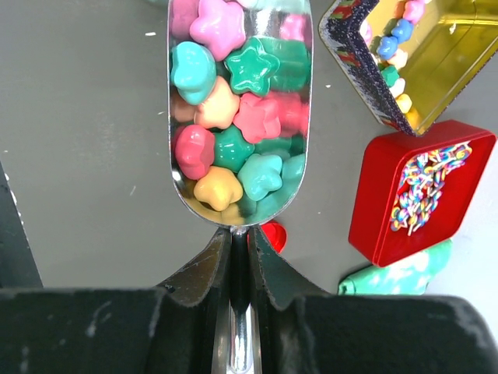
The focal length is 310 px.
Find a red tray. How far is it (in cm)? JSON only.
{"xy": [387, 153], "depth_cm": 37.1}
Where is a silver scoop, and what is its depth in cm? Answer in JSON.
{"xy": [278, 22], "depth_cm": 12.4}
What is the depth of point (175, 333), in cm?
4.4
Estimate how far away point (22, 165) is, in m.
0.239
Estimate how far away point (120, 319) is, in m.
0.032
